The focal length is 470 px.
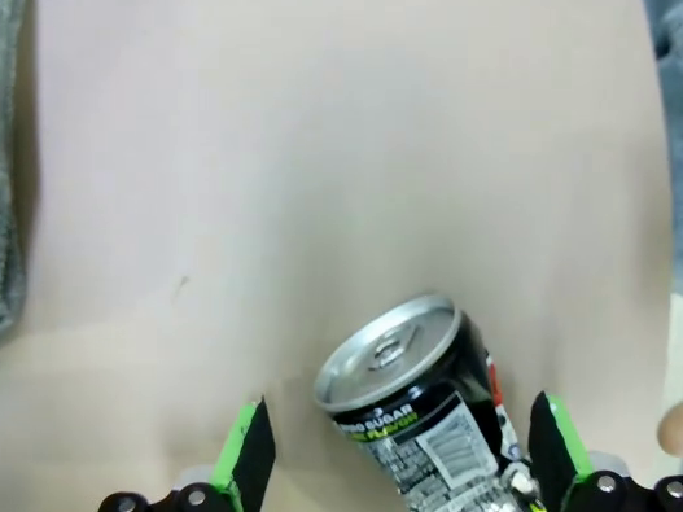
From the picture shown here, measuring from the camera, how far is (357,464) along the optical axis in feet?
0.527

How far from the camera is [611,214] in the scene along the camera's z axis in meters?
0.171

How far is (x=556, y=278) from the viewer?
0.168 meters

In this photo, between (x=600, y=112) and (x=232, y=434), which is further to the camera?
(x=600, y=112)

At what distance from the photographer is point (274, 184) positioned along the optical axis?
153 mm

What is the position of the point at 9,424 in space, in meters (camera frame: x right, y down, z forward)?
(-0.128, 0.061, 0.142)

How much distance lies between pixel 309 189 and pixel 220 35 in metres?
0.063

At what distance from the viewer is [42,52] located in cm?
13.9

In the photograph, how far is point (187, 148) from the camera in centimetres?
14.9

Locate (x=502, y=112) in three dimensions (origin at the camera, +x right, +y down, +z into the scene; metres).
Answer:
(0.058, -0.054, 0.163)

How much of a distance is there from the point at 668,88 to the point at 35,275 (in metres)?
0.373

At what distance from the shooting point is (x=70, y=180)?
144 mm

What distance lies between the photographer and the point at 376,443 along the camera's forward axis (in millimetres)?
116

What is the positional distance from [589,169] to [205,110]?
0.144 meters

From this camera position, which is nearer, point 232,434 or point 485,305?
point 232,434

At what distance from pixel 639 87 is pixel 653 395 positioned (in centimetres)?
14.0

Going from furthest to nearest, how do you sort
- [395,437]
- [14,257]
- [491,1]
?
[491,1]
[14,257]
[395,437]
